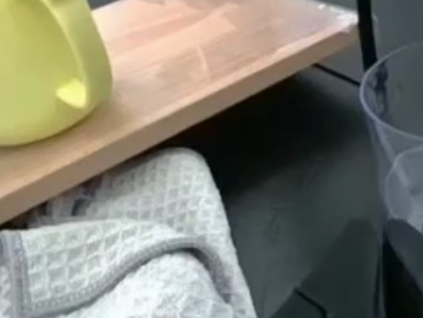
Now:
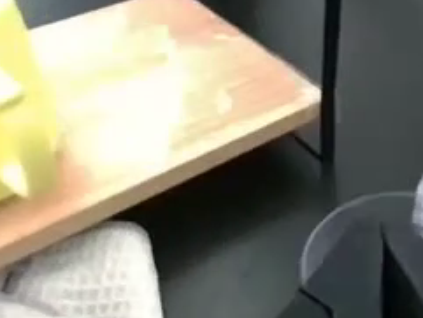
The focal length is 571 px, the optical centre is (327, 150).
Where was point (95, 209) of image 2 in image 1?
[151, 130]
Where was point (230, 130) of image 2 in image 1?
[273, 56]
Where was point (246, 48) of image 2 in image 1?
out of view
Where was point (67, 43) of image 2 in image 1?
[110, 19]
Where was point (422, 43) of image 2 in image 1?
out of view
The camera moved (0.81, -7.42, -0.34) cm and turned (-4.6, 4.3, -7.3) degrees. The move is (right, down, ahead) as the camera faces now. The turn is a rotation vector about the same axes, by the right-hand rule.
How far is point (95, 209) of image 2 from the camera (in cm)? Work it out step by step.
Same point in image 1: (151, 130)
Lens distortion: small
Without the rotation = (151, 130) rotated by (4.6, -4.3, 7.3) degrees = (109, 57)
Parallax in y = 57 - 209 = -152 px
Pixels from centre = 57 - 150 = -93 px
Depth = (focal length * move down - pixels from centre * move ahead) / parallax = (571 * (-7.42) - (-93) * (-0.34)) / (-152) = (-4236.82 - 31.62) / (-152) = -4268.44 / (-152) = 28.1 cm
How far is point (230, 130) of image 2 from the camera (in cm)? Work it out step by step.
Same point in image 1: (273, 56)
Lens distortion: small
Without the rotation = (273, 56) rotated by (4.6, -4.3, 7.3) degrees = (244, -2)
Parallax in y = -2 - 130 = -132 px
Pixels from centre = -2 - 150 = -152 px
Depth = (focal length * move down - pixels from centre * move ahead) / parallax = (571 * (-7.42) - (-152) * (-0.34)) / (-132) = (-4236.82 - 51.68) / (-132) = -4288.5 / (-132) = 32.5 cm
